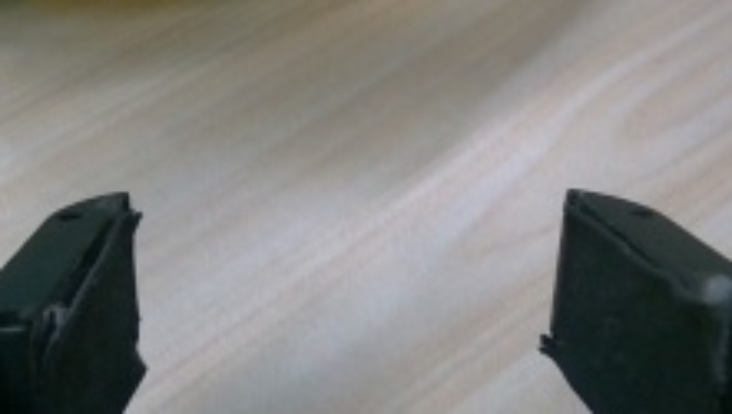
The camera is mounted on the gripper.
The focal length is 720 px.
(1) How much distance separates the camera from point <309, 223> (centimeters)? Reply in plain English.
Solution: Point <309, 223> sits 15.1 cm from the camera.
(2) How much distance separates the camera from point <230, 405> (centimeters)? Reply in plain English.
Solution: Point <230, 405> sits 13.3 cm from the camera.
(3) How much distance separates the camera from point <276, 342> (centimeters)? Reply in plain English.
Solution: Point <276, 342> sits 13.9 cm from the camera.
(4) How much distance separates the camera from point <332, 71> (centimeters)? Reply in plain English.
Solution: Point <332, 71> sits 16.9 cm from the camera.
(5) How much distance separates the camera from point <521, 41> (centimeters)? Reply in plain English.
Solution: Point <521, 41> sits 17.9 cm from the camera.
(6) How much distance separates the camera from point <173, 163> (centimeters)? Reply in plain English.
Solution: Point <173, 163> sits 15.4 cm from the camera.
